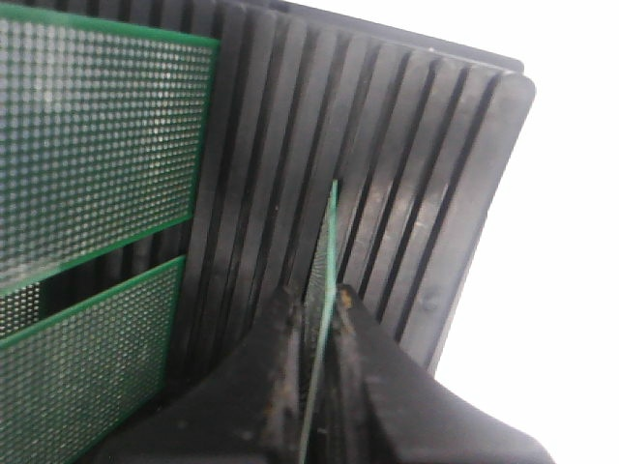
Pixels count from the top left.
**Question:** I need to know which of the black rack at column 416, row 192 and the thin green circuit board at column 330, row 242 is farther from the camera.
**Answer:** the black rack

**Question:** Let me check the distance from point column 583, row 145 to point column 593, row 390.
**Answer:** around 11 cm

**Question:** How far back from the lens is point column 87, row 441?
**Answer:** around 16 cm

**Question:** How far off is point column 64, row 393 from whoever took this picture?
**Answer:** around 14 cm

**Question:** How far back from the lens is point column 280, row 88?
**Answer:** around 15 cm

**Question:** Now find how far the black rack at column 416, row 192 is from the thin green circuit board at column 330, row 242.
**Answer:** around 5 cm

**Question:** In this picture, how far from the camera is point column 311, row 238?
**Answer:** around 17 cm

